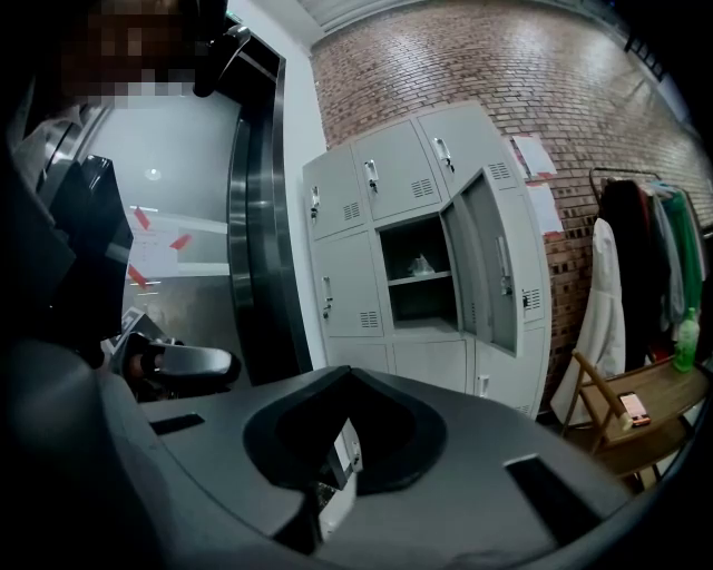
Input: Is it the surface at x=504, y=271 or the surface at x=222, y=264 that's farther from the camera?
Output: The surface at x=222, y=264
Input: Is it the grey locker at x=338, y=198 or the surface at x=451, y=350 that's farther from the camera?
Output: The grey locker at x=338, y=198
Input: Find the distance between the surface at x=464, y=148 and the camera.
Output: 45.2 cm
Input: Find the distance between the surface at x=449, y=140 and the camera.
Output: 47.0 cm
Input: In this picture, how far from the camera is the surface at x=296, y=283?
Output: 71.9 cm
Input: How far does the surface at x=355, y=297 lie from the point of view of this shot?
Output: 68.0 cm
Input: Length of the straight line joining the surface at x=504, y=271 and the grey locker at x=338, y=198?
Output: 66.3 cm
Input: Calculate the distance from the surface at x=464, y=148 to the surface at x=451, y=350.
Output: 73.7 cm
